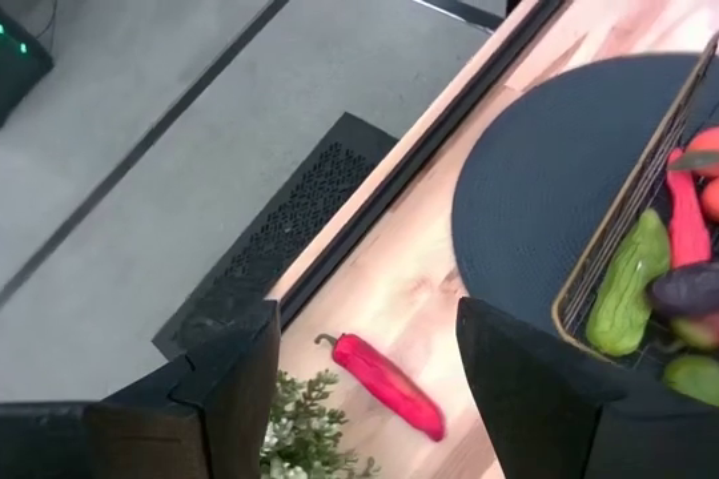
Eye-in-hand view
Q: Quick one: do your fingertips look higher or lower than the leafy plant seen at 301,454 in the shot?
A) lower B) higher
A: B)
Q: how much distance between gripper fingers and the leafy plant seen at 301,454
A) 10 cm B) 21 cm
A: B)
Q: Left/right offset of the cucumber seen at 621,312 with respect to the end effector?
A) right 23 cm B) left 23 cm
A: A)
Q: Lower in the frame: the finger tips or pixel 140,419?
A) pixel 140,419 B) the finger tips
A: A)
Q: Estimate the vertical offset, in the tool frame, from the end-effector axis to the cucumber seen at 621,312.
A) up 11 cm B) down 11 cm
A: B)
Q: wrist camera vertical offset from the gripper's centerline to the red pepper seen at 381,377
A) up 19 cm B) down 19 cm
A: B)
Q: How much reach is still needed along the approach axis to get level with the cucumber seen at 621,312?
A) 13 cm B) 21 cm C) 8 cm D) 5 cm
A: B)
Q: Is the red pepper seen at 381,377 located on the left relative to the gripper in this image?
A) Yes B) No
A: B)
